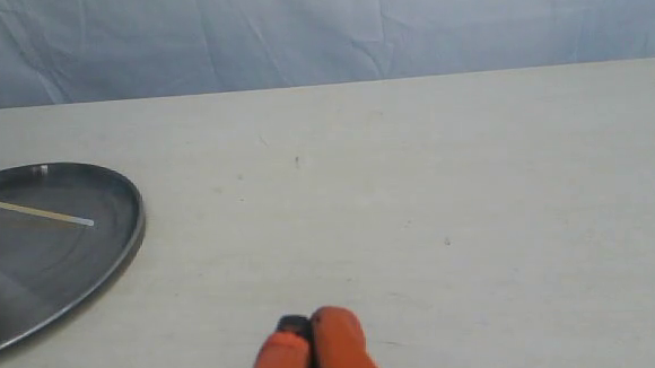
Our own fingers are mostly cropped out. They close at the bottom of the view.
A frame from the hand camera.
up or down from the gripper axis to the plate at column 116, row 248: Down.
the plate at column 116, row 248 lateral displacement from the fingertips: 14.7 cm left.
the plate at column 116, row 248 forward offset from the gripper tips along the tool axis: 29.8 cm.
